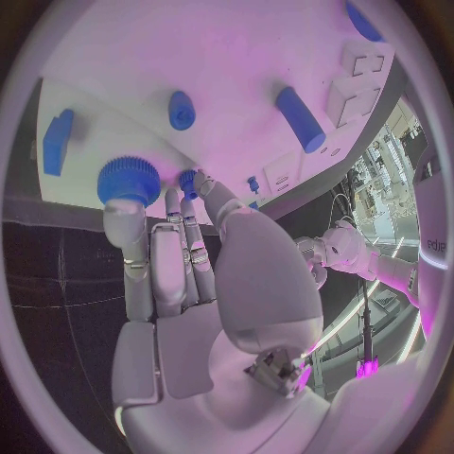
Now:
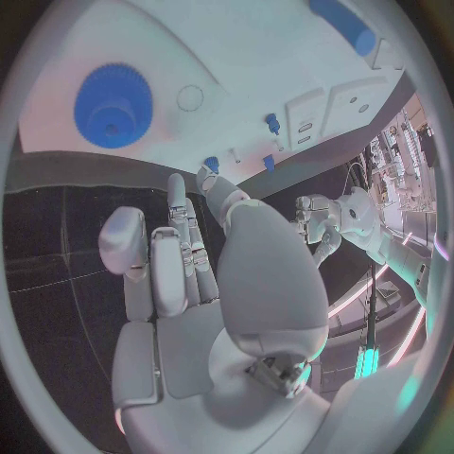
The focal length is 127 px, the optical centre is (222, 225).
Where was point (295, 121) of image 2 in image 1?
[272, 178]
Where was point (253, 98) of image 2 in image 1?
[235, 170]
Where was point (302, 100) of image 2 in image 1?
[276, 163]
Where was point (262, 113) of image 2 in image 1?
[244, 177]
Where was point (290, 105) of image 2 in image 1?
[267, 168]
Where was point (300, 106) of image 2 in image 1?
[275, 168]
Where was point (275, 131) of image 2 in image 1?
[255, 191]
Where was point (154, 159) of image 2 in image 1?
[156, 215]
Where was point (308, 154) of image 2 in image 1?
[289, 195]
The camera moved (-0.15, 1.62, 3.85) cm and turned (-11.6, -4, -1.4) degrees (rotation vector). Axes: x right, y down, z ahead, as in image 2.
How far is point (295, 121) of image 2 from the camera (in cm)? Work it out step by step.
Match in image 1: (272, 178)
Lens distortion: too large to triangulate
Estimated depth ~ 13.4 cm
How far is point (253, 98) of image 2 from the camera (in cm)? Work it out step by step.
Match in image 1: (235, 170)
Lens distortion: too large to triangulate
Estimated depth ~ 10.2 cm
